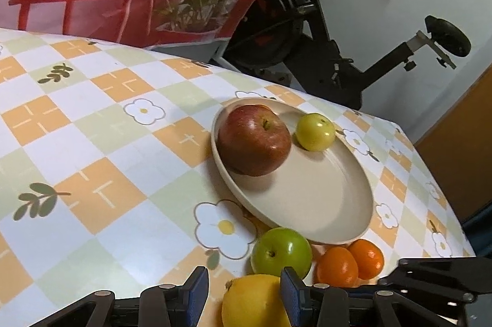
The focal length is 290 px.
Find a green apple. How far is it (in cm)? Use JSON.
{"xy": [280, 248], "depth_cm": 20.4}
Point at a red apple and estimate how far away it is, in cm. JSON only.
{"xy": [254, 142], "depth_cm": 23.9}
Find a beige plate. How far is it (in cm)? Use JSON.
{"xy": [319, 195], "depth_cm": 31.2}
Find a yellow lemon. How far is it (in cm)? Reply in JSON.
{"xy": [256, 324], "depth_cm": 15.0}
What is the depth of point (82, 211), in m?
0.194
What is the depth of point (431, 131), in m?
0.752
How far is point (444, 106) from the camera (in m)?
1.121
